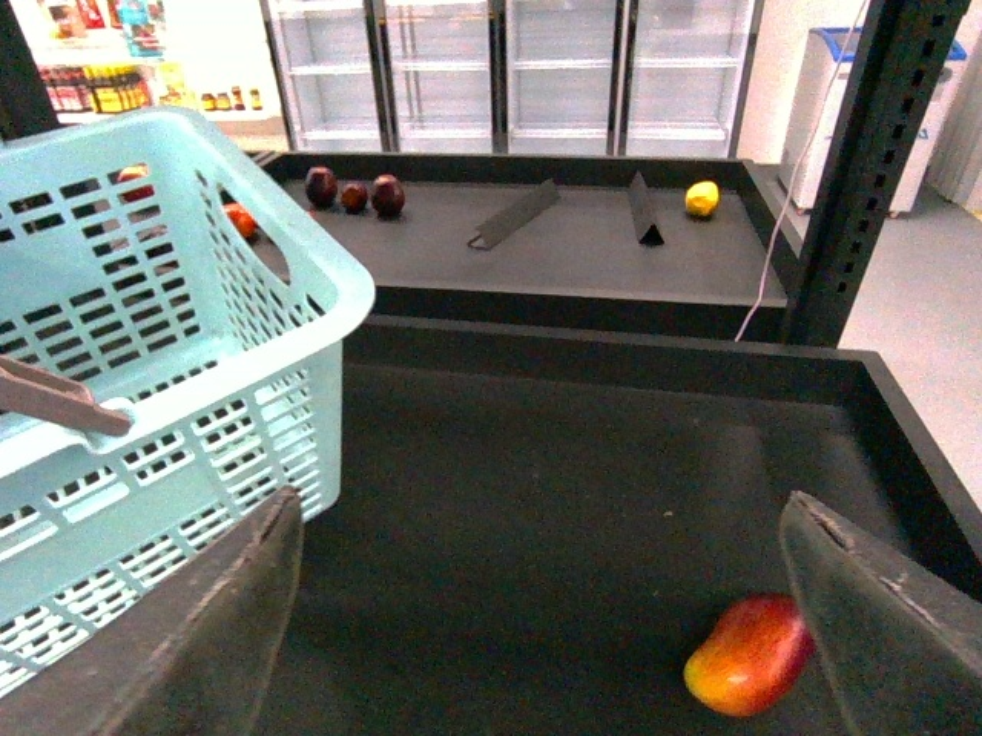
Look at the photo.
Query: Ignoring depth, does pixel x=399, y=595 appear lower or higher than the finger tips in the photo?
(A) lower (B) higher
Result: A
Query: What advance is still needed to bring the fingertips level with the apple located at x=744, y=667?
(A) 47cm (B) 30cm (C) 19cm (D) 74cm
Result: C
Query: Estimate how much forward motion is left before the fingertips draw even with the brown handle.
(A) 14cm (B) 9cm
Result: B
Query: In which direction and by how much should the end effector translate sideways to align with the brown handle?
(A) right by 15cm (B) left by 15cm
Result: B
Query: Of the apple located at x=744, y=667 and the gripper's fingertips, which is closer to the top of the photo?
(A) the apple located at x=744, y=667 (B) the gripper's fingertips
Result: B
